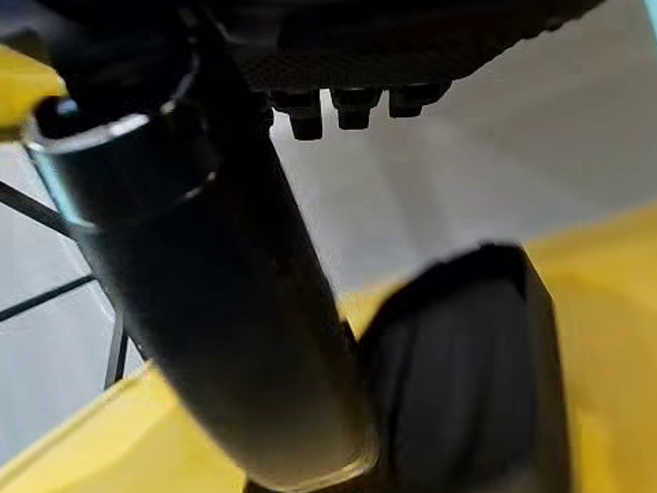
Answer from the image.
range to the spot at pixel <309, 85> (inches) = 3
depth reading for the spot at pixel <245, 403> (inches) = 3
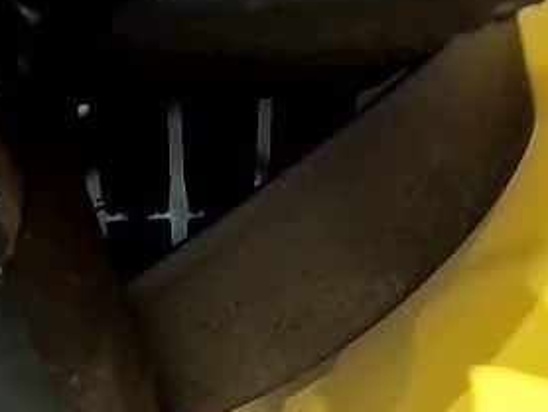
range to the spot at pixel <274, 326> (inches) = 4
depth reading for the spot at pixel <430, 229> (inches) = 4
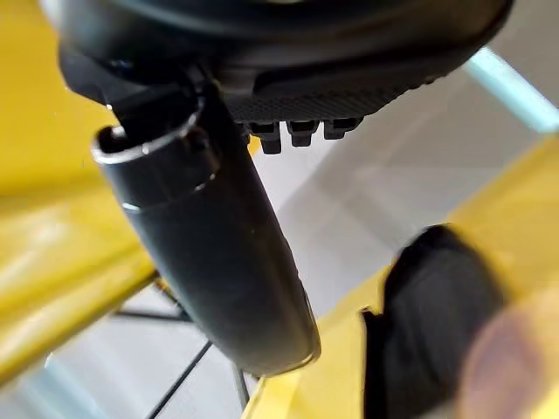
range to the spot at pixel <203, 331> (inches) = 3
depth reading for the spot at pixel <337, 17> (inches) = 2
